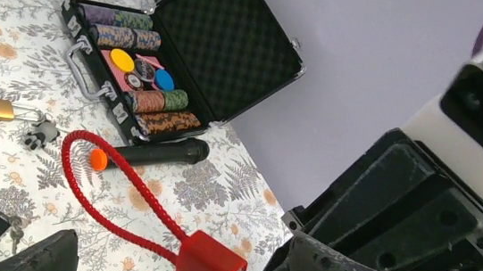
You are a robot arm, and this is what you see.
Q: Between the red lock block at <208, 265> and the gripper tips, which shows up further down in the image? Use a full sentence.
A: In the image, the red lock block at <208, 265> appears further down.
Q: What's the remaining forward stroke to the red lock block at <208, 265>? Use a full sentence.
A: The forward offset of the red lock block at <208, 265> from the gripper's fingertips along the gripper's pointing direction is 7 mm.
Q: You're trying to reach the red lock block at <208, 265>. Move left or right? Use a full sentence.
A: The lateral correction needed for the red lock block at <208, 265> is to the right.
